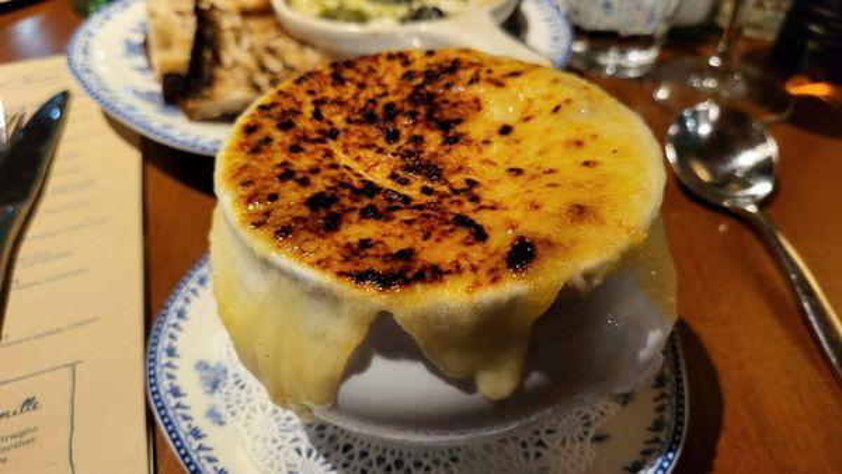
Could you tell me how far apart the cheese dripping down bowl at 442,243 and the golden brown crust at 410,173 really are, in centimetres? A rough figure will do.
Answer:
3 cm
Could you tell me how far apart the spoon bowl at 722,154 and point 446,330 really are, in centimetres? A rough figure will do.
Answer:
22 cm
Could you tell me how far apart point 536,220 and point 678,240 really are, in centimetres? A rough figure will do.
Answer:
15 cm
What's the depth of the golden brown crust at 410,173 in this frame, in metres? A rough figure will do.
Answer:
0.26 m
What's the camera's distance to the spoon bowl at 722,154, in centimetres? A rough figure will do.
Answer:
40 cm
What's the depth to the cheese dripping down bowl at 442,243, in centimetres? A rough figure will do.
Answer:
23 cm
